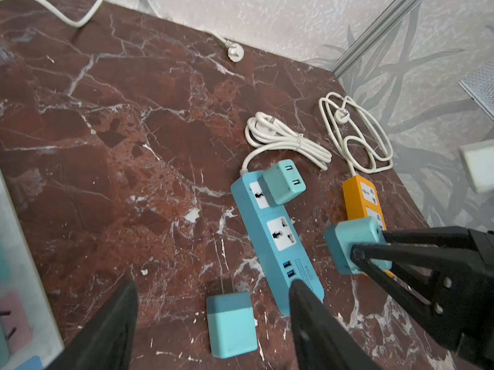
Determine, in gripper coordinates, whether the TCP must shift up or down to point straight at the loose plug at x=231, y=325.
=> down
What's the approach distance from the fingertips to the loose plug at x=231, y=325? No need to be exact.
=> ~3 inches
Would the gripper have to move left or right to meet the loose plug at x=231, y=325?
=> right
